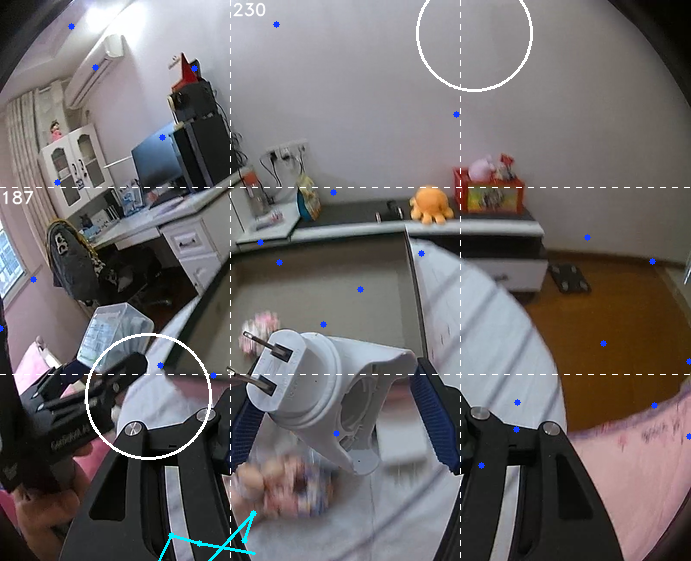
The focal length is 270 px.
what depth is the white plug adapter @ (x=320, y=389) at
Approximately 82 mm
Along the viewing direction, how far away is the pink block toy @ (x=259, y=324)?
Approximately 304 mm
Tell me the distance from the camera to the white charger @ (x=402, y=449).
Approximately 179 mm
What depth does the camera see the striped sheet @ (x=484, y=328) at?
Approximately 265 mm
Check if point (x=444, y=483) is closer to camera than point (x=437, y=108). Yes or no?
Yes
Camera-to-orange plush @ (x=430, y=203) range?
Approximately 1034 mm
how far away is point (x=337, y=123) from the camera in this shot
Approximately 1124 mm
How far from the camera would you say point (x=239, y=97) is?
Approximately 1064 mm
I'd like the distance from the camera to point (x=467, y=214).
Approximately 1075 mm
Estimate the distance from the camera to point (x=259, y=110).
Approximately 1113 mm
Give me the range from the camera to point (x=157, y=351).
Approximately 343 mm
